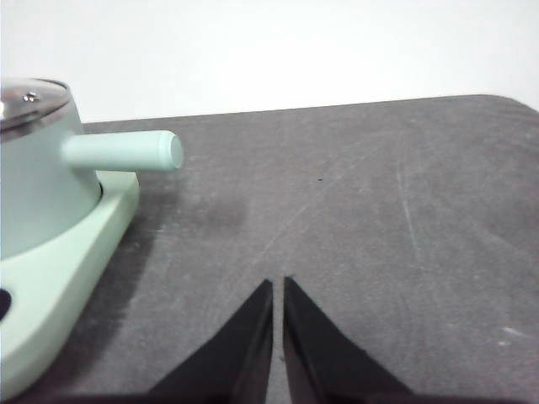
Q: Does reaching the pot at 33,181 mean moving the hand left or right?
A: Left
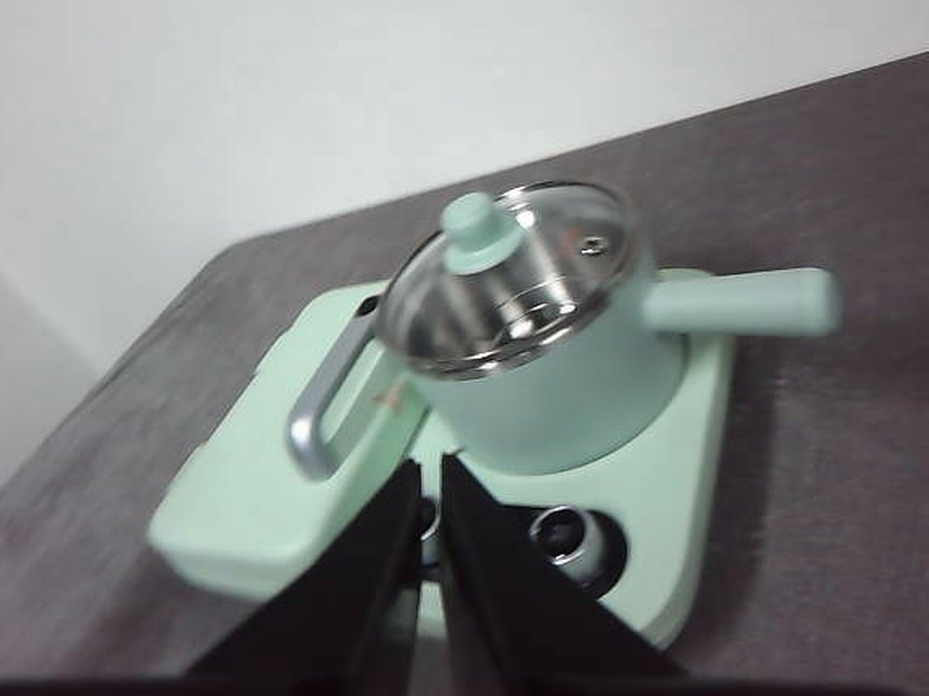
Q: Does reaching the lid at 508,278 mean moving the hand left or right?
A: Right
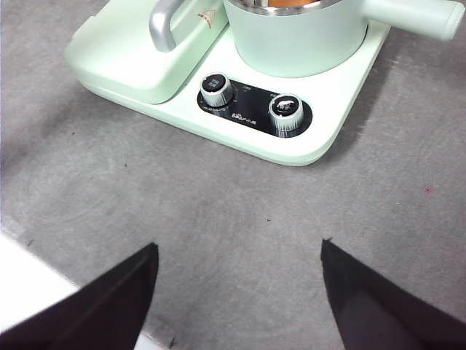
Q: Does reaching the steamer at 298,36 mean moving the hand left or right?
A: Right
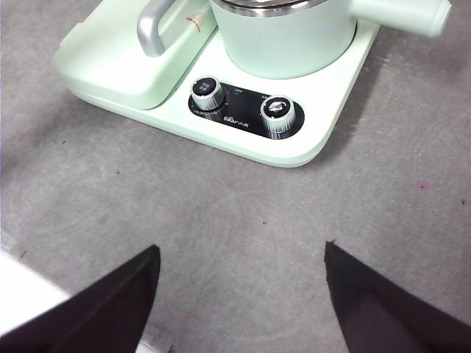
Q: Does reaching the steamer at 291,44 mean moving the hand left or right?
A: Right
